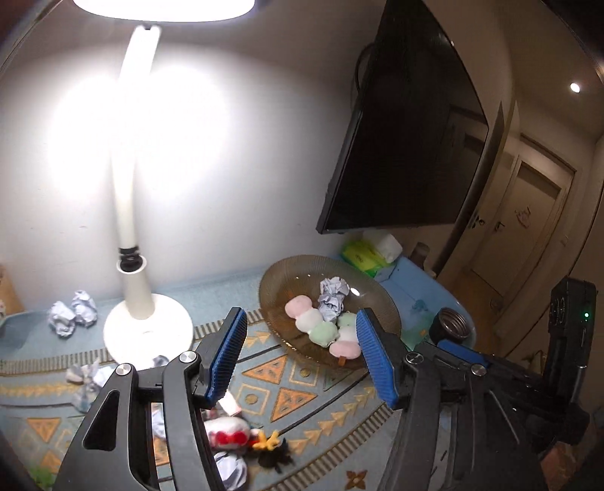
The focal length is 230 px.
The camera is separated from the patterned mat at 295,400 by 11.4 inches.
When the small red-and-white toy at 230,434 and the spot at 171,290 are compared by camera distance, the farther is the spot at 171,290.
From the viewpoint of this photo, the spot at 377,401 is 12.2 inches away.
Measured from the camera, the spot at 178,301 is 14.8 inches away.
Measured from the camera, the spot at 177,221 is 13.4 inches away.
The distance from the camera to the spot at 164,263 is 14.2 inches.
